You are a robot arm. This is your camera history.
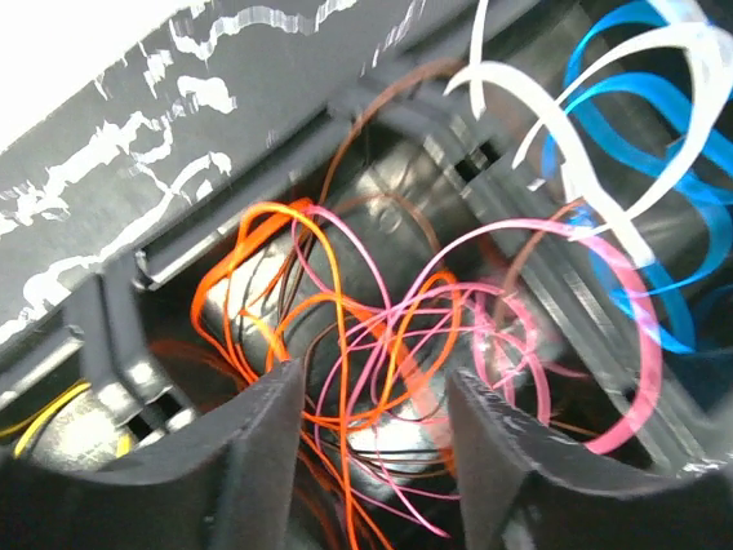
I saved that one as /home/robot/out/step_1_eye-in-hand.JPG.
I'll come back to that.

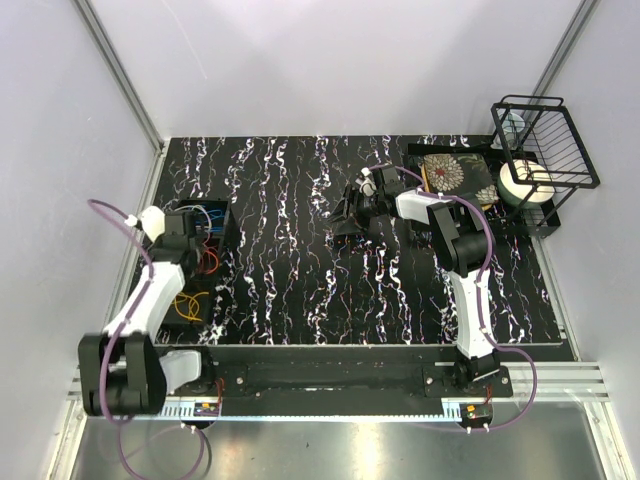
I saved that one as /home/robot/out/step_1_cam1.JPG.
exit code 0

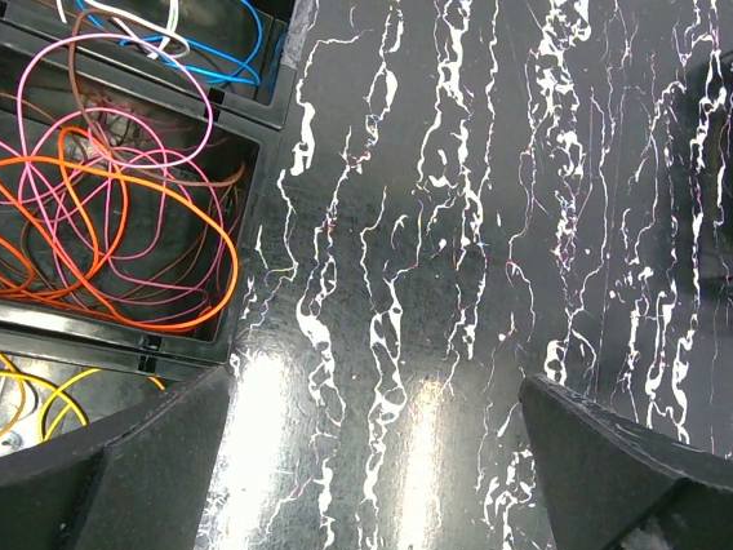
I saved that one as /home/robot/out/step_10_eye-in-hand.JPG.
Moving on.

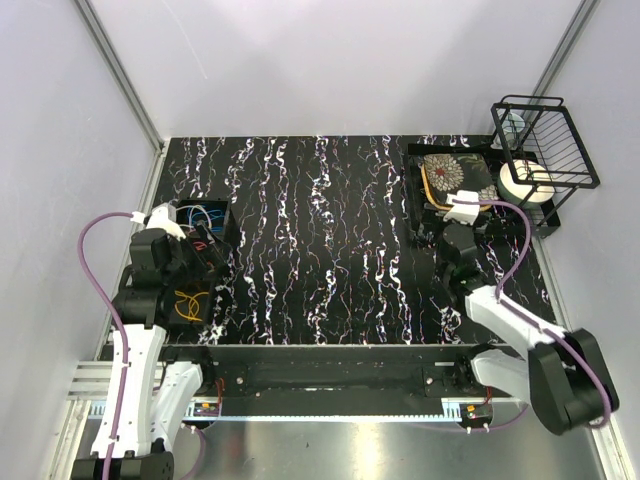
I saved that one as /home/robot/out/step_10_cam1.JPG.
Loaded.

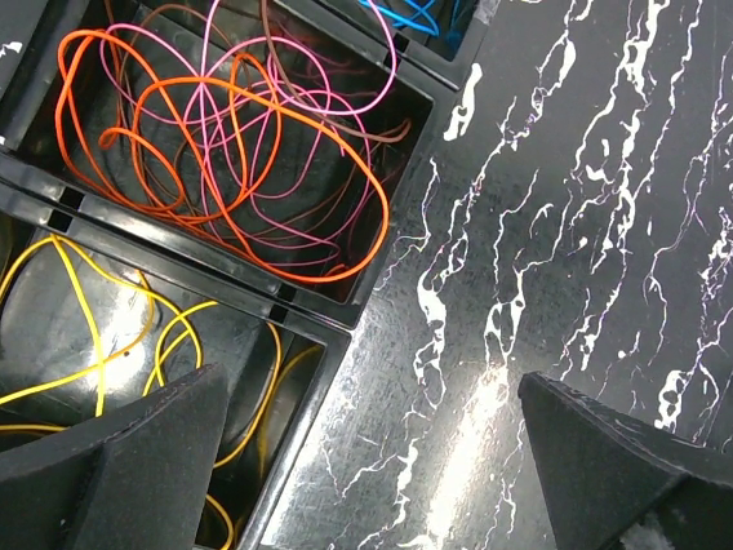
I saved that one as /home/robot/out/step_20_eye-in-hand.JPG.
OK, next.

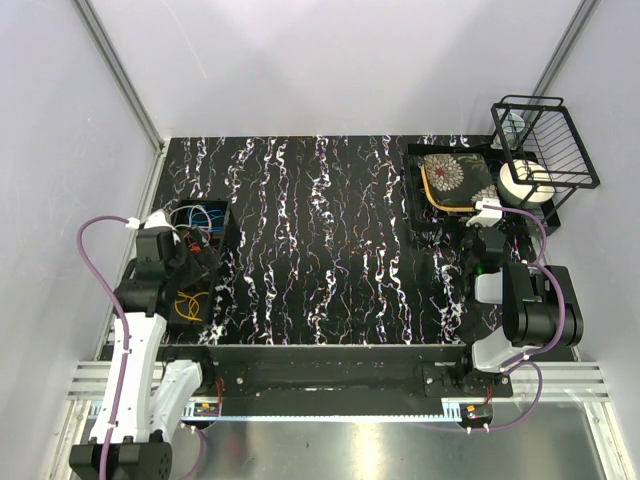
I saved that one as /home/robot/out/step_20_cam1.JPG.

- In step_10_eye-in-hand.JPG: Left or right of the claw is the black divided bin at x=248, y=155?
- Left, no doubt.
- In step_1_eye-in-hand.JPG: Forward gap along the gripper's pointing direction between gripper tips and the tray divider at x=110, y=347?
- Looks like 0.3 in.
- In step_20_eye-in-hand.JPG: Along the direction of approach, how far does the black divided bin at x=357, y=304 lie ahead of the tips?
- Close to 2.7 in.
